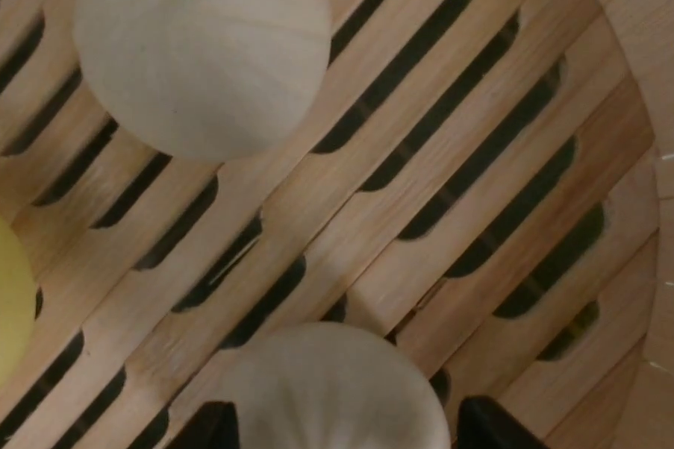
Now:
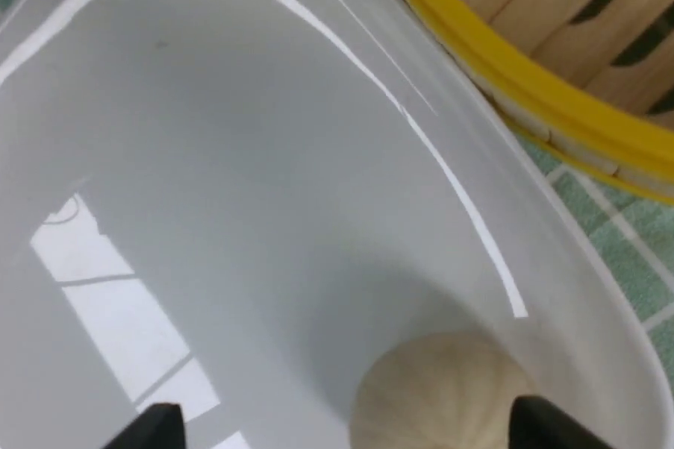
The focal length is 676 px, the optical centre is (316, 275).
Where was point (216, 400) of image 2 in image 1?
out of view
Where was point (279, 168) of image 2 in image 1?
out of view
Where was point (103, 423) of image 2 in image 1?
out of view
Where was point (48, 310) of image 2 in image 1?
out of view
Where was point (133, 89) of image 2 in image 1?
out of view
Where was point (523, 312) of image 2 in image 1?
out of view
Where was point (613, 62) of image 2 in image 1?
out of view
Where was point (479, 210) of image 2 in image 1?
out of view
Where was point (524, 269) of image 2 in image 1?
out of view
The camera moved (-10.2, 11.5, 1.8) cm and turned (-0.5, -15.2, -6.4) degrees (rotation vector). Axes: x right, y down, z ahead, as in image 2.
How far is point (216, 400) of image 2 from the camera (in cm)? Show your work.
In image 1: out of view, so can't triangulate
Estimated depth ≈ 23.3 cm
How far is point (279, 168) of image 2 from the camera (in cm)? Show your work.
In image 1: out of view, so can't triangulate
Estimated depth ≈ 21.9 cm
